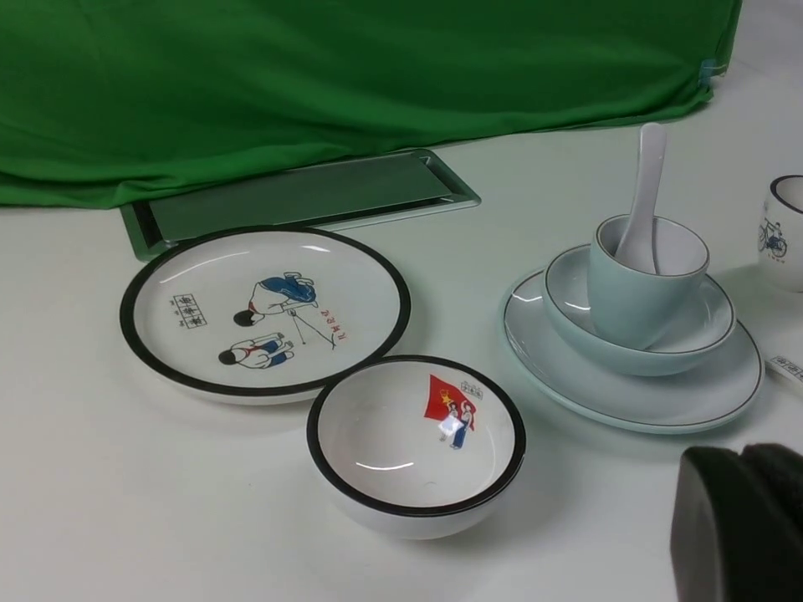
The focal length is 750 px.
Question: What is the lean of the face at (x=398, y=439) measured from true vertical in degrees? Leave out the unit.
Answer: 65

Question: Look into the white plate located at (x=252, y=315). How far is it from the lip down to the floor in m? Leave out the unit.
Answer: 0.018

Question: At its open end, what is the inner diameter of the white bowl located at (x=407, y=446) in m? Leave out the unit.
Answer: 0.106

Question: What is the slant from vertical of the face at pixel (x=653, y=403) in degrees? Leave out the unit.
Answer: 88

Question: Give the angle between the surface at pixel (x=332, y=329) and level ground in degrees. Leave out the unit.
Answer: 1

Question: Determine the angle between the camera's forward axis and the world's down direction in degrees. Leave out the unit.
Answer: 53

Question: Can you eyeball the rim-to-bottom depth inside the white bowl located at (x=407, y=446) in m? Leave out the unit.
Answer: 0.046

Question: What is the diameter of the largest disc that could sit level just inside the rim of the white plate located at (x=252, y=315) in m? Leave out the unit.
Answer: 0.177

